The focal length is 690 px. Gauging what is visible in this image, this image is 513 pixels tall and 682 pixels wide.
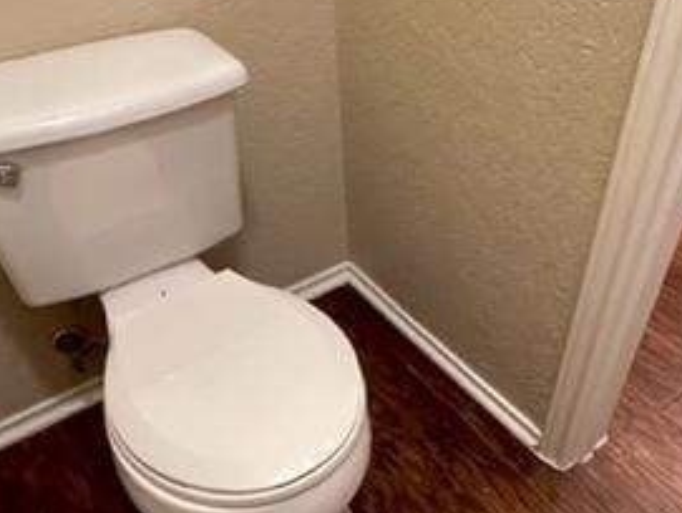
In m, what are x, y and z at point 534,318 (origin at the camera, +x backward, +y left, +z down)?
(-1.16, -0.34, 0.11)

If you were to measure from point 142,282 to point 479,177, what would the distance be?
0.58 meters

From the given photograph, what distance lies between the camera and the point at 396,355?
1.53m

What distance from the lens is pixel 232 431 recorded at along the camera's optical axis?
891 millimetres

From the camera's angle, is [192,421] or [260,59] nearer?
[192,421]

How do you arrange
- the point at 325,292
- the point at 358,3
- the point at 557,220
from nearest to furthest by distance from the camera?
the point at 557,220 → the point at 358,3 → the point at 325,292

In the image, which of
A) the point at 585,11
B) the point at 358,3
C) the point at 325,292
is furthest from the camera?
the point at 325,292

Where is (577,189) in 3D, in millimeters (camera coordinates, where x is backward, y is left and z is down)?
(-959, -336, -90)

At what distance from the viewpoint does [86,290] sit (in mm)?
1124

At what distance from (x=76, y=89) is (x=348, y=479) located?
650mm

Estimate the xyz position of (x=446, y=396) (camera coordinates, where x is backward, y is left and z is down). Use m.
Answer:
(-1.42, -0.23, 0.30)

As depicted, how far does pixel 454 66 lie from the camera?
1.09m

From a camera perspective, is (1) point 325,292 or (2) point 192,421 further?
(1) point 325,292

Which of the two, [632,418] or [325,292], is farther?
[325,292]

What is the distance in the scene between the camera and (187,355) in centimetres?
101

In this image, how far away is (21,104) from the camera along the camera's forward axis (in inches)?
38.4

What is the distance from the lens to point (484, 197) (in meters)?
1.15

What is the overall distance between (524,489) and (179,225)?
0.78 m

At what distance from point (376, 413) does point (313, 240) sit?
1.45 feet

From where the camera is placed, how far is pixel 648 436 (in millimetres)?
1320

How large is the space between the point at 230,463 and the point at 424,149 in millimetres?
669

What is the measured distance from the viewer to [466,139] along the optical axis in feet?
3.72

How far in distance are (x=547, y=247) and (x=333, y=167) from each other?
0.60 meters
